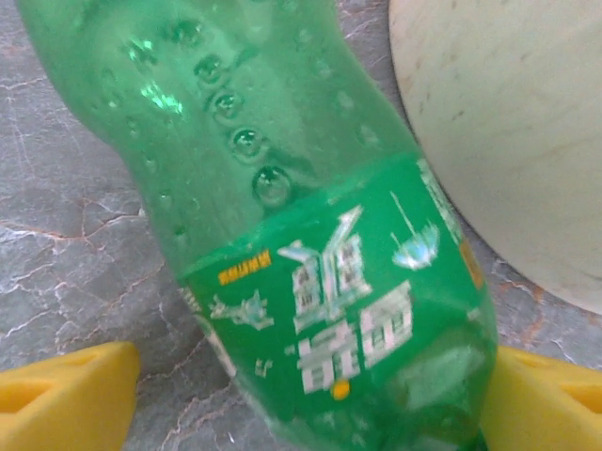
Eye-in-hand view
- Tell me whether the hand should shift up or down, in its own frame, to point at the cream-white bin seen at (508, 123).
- up
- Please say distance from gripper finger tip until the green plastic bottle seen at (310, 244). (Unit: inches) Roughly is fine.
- approximately 2 in
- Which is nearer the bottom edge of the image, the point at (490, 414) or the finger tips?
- the point at (490, 414)
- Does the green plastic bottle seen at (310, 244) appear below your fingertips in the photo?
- no
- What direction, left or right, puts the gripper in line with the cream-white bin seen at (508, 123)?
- right
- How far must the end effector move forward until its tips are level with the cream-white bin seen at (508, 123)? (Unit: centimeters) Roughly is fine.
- approximately 3 cm
